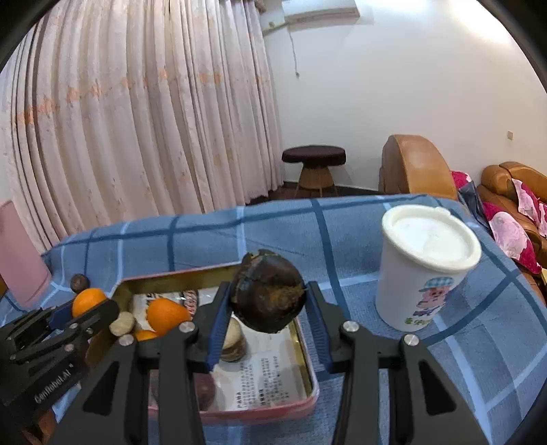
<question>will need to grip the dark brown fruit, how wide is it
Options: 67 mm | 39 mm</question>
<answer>39 mm</answer>
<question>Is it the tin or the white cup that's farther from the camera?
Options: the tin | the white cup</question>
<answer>the white cup</answer>
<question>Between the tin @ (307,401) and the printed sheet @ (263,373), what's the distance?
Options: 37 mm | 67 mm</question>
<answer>67 mm</answer>
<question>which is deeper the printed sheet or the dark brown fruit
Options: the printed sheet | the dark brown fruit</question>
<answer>the printed sheet</answer>
